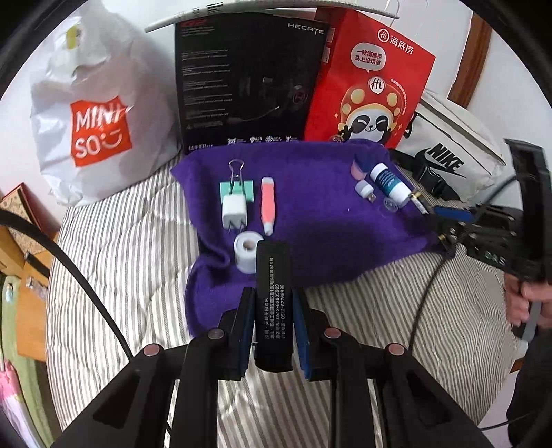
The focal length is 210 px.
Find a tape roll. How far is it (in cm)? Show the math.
Location: (246, 250)
Edge pixels: (241, 271), (250, 230)
Size in the image = √((250 - 241)² + (271 - 230)²) = 42 px
Actual size ≈ 4.1 cm
Depth = focal length × actual size / size in the image = 210 × 4.1 / 42 = 20.5 cm
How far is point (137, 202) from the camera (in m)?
0.250
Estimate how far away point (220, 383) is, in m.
0.152
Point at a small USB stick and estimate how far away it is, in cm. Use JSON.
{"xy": [365, 190], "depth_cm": 28.1}
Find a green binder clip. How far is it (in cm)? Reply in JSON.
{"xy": [237, 187], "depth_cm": 25.2}
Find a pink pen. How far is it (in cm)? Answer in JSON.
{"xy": [267, 205], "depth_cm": 24.9}
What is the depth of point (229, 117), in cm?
27.7
